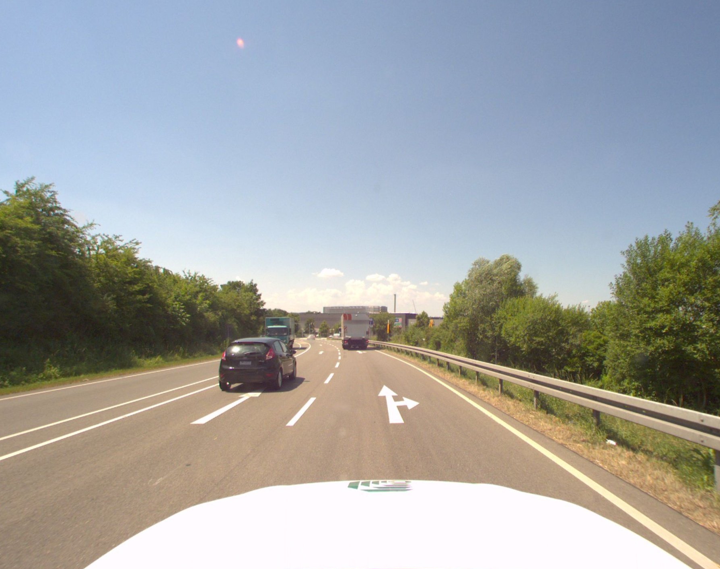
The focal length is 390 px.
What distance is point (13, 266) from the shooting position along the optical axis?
17.0m

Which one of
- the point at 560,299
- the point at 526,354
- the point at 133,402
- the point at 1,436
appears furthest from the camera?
the point at 526,354

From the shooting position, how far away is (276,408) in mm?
7945

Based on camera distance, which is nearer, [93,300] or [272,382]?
[272,382]

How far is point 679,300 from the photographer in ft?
47.3

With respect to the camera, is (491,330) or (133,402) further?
(491,330)

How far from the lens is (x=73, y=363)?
17.1 meters

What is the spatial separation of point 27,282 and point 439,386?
17966mm

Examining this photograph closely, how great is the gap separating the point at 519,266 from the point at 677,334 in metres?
24.5

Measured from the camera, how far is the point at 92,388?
11970 mm

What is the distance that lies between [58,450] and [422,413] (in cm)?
568

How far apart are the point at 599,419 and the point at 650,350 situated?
12.0 metres

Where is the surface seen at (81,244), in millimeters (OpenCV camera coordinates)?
(-15470, -2056, 22849)

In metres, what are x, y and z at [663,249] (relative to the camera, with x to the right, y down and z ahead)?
(13.03, -1.43, 16.51)

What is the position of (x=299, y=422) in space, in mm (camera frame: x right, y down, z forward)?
(-1066, 2424, 6735)

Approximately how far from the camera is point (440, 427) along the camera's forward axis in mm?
6137

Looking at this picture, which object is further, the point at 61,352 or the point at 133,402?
the point at 61,352

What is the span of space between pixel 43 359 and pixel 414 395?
16.2 meters

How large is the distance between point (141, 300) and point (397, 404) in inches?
876

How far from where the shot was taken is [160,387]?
471 inches

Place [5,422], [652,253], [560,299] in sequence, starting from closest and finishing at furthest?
1. [5,422]
2. [652,253]
3. [560,299]

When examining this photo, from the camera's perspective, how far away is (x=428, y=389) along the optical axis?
34.2 feet

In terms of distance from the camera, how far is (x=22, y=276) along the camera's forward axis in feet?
56.6
